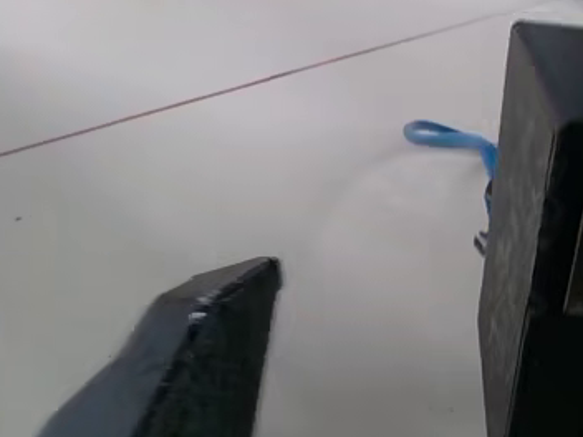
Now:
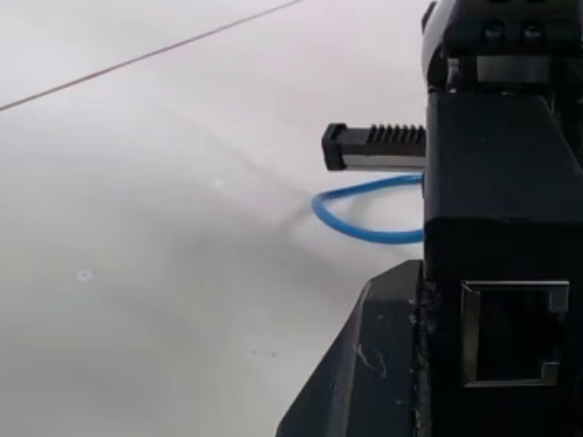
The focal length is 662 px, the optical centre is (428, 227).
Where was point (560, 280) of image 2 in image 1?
on the gripper
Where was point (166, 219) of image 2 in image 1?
[336, 233]
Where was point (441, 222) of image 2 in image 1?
on the gripper
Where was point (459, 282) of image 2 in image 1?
on the gripper
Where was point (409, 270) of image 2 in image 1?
on the gripper
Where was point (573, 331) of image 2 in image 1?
on the gripper
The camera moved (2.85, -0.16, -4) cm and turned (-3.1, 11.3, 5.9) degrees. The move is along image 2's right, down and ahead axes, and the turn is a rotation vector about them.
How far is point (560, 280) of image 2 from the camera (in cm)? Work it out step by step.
Match in image 1: it moves with the camera, so can't triangulate
Depth by eye ≈ 7.2 cm
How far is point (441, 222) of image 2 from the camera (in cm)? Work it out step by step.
Match in image 1: it moves with the camera, so can't triangulate
Depth by eye ≈ 7.1 cm
